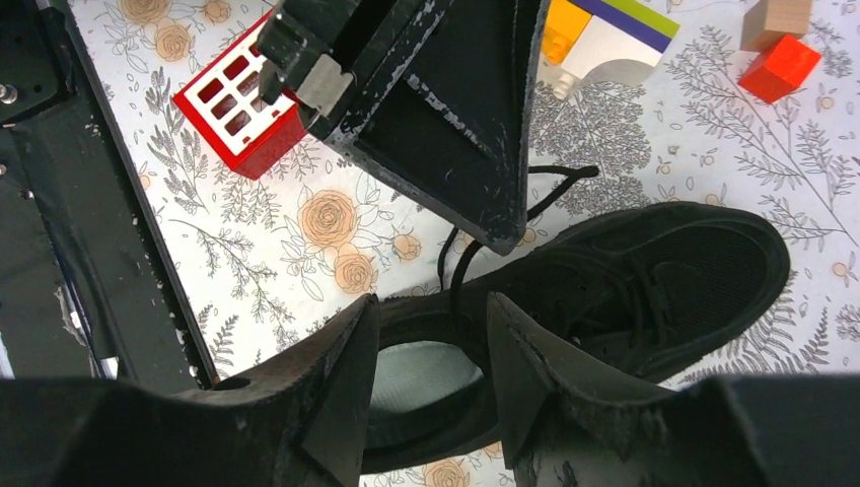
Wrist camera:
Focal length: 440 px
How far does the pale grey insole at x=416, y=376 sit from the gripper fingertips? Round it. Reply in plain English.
It measures 4 in.
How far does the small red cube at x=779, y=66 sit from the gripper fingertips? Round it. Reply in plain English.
It measures 11 in.
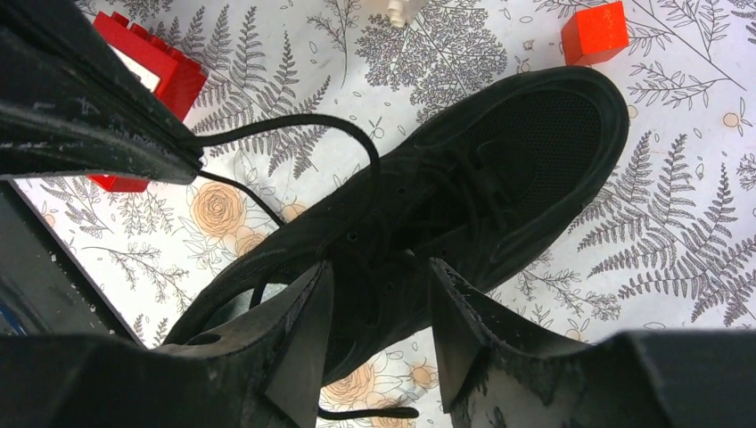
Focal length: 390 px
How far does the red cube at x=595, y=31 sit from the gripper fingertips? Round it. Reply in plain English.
It measures 7 in.
